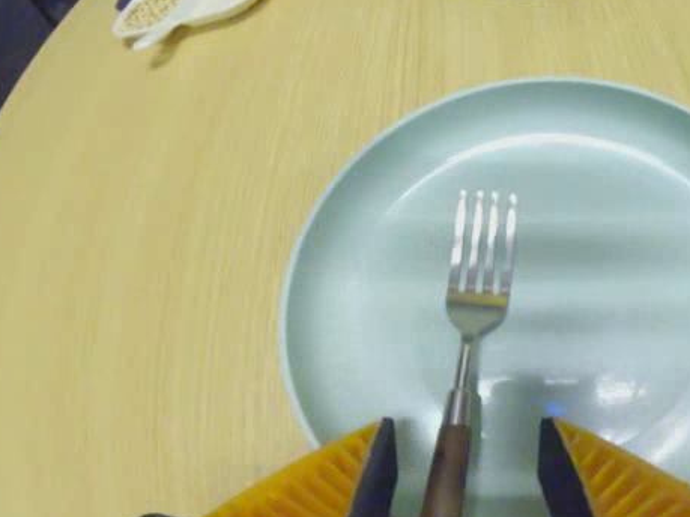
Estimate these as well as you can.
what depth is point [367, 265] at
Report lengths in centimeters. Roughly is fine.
20
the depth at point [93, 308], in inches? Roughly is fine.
10
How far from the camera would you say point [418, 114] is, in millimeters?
193
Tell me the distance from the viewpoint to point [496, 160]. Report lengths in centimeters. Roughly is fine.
20
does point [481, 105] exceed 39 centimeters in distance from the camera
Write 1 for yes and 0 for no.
0
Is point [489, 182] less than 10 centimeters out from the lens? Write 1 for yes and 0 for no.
0
